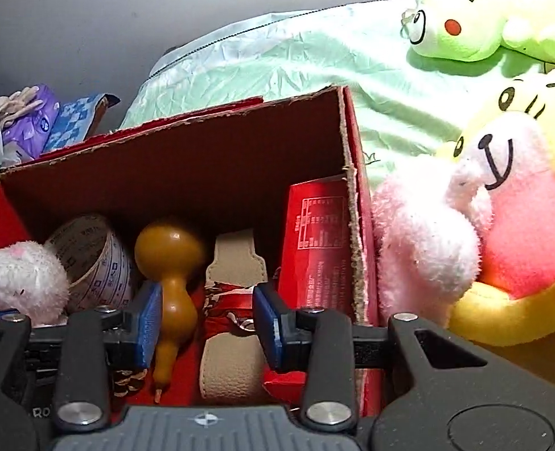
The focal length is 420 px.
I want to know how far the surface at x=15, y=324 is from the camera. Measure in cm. 7.9
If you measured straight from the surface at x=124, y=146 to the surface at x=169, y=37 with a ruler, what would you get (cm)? 45.1
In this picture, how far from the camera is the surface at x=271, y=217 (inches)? 12.5
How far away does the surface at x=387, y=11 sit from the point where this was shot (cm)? 49.1
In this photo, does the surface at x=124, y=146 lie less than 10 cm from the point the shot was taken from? No.
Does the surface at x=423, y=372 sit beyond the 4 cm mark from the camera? Yes.
